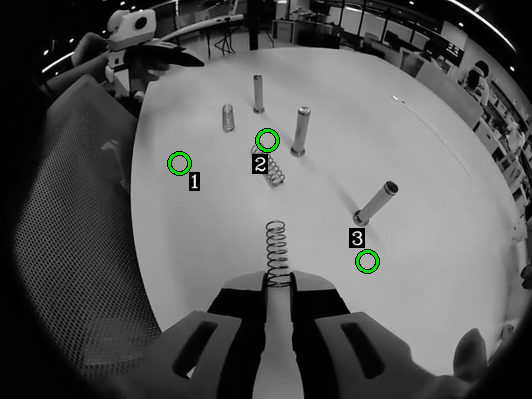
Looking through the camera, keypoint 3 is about 13.3 centimetres away.
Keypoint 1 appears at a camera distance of 18.8 centimetres.
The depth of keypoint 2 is 20.6 centimetres.
